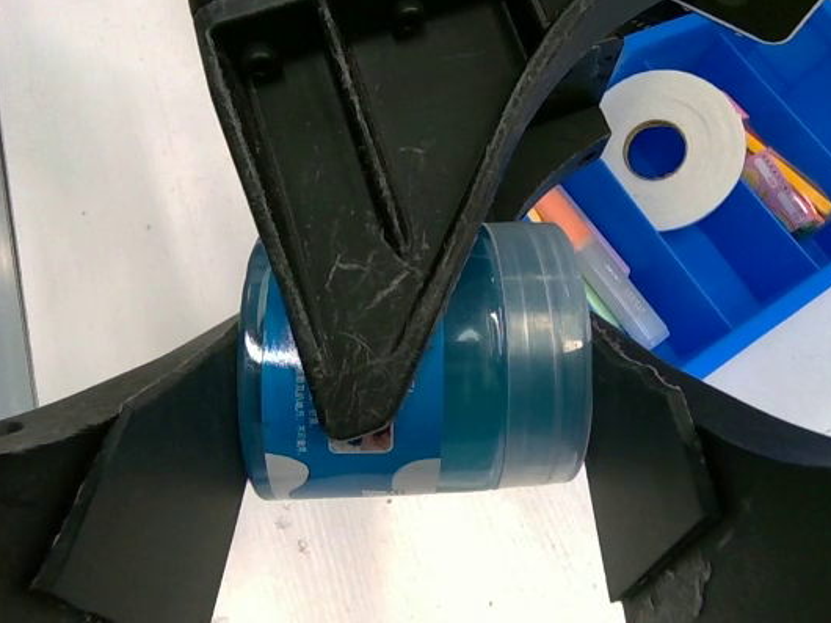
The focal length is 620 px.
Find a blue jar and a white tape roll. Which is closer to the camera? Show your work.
Blue jar: pixel (496, 411), depth ≈ 11.7 cm
White tape roll: pixel (684, 101), depth ≈ 40.5 cm
Compare the depths: 11.7 < 40.5
Closer: blue jar
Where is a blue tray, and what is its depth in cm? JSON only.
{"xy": [822, 96], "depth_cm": 49.1}
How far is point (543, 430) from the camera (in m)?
0.119
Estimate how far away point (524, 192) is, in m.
0.196
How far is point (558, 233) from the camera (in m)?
0.137
